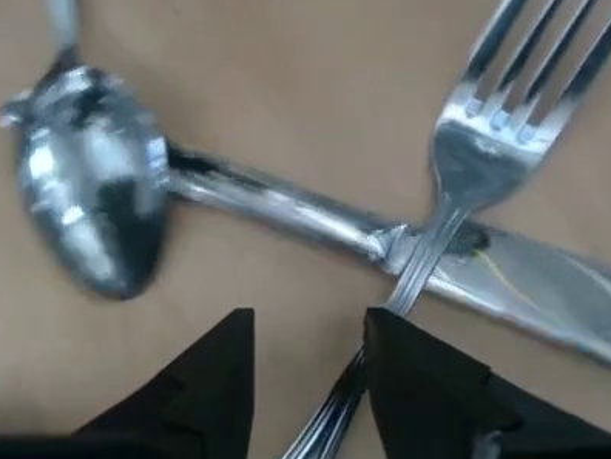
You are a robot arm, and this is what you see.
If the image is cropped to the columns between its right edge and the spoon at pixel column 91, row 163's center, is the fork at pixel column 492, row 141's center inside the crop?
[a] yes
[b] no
a
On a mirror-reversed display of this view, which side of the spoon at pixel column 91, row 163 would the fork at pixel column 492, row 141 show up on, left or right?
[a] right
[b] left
b
